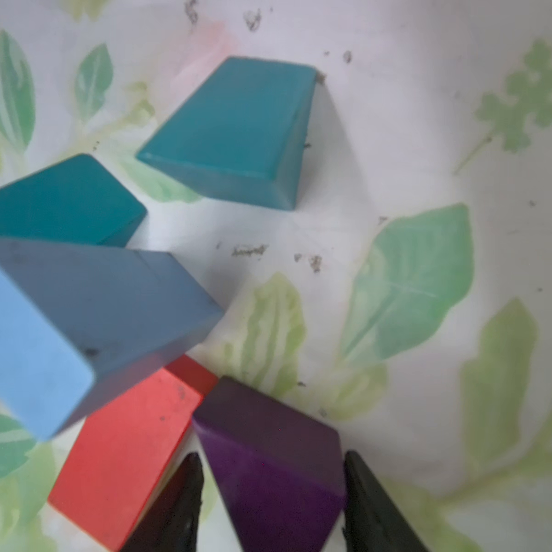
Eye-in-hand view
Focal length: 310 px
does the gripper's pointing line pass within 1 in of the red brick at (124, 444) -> No.
